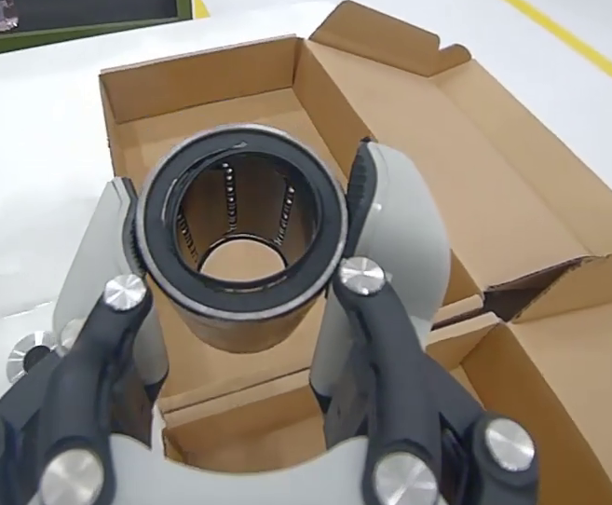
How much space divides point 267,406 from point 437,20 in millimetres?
1906

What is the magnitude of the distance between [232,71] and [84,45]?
227 millimetres

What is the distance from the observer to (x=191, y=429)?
257 millimetres

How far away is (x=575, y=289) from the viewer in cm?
30.3

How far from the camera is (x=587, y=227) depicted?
44.9cm

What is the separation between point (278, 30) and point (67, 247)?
1.340 ft

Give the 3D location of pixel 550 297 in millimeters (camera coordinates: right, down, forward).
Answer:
(148, 27, 293)

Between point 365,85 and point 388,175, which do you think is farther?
point 365,85

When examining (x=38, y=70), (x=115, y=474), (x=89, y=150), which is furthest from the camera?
(x=38, y=70)

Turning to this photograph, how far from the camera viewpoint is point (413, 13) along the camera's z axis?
1.774 meters

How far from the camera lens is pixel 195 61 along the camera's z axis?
1.382 ft

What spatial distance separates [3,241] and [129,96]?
0.711 feet

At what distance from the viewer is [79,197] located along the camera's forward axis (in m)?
0.395

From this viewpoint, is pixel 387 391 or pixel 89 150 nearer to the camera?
pixel 387 391

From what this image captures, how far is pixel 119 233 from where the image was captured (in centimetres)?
10.0

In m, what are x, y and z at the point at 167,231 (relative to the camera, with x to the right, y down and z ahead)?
(-0.034, -0.005, 0.103)

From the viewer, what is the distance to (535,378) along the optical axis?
284 millimetres

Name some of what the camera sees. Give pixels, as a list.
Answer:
- bearing (243,239)
